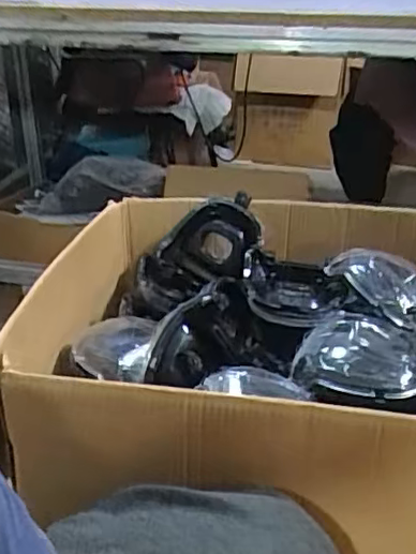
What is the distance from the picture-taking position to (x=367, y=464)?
516 mm

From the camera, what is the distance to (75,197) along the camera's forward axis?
1514mm

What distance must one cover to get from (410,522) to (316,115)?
1920 mm

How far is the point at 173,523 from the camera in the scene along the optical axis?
1.507 ft

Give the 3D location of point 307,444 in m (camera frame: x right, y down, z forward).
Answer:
(0.082, 0.138, 0.520)

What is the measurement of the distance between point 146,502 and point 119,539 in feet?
0.157

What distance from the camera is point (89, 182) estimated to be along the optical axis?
1523mm

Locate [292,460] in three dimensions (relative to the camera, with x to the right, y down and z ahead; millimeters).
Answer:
(71, 154, 527)

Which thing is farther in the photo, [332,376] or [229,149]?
[229,149]

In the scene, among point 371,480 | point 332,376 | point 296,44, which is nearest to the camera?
point 371,480

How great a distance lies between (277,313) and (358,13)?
1.297 feet

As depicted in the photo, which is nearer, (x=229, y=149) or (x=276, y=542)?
(x=276, y=542)

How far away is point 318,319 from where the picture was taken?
28.70 inches

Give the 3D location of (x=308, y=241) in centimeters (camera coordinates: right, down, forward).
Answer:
(14.9, -5.2, 95.8)

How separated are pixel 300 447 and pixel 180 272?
438 millimetres

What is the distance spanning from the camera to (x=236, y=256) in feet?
2.979

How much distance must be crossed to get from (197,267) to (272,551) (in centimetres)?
51.0

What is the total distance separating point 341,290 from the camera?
2.566ft

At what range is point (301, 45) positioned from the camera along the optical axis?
909mm

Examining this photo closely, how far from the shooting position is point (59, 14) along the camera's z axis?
0.895 meters

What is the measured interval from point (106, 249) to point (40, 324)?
0.580 feet

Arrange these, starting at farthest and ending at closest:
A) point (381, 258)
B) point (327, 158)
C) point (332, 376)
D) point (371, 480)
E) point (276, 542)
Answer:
point (327, 158), point (381, 258), point (332, 376), point (371, 480), point (276, 542)
